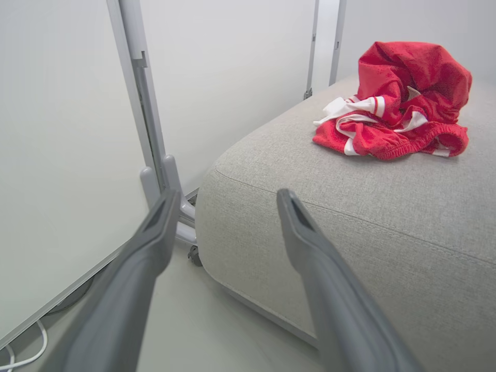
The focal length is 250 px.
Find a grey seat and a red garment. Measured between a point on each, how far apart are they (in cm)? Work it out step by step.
Grey seat: at (444, 226), depth ~ 25.9 cm
Red garment: at (393, 122), depth ~ 35.5 cm
Offset across the image ~ 13.1 cm
Depth offset = 35.5 - 25.9 = 9.6 cm
Distance = sqrt(offset across the image**2 + depth offset**2) = sqrt(13.1**2 + 9.6**2) = 16.2 cm
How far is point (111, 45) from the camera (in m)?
0.485
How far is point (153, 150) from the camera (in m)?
0.663
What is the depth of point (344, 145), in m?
0.367
